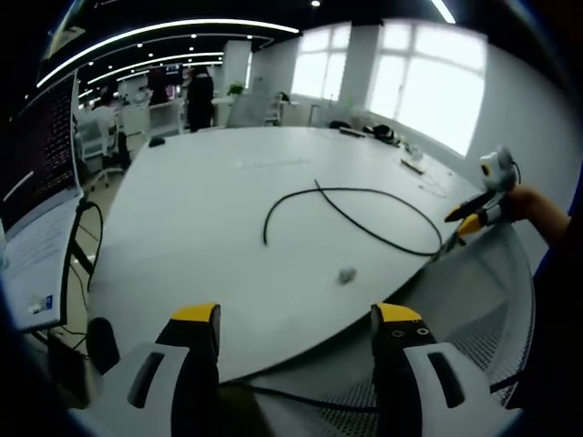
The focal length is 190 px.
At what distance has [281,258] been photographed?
351 millimetres

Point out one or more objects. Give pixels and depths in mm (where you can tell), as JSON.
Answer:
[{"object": "white table", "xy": [182, 200], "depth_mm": 439}, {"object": "small grey cable gland", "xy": [347, 274]}, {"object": "black cable", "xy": [363, 219]}]

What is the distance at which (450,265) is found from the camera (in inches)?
11.14

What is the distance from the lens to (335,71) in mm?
2538

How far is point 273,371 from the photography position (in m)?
0.194

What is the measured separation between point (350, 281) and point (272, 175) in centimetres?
41.4

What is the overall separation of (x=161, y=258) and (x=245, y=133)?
0.885m

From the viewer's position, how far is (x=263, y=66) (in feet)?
13.017

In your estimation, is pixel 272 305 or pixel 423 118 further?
pixel 423 118

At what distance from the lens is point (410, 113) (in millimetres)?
1855

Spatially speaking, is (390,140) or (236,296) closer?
(236,296)

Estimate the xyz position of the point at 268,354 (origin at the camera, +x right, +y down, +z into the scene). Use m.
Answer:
(-0.036, 0.181, 0.211)

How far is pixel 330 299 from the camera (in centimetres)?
29.5

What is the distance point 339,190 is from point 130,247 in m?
0.587

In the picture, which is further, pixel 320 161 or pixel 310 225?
pixel 320 161

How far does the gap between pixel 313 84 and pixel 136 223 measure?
3796 millimetres

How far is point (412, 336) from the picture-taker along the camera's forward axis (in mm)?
65

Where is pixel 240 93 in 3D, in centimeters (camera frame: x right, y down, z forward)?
(-97.0, -224.1, 278.6)
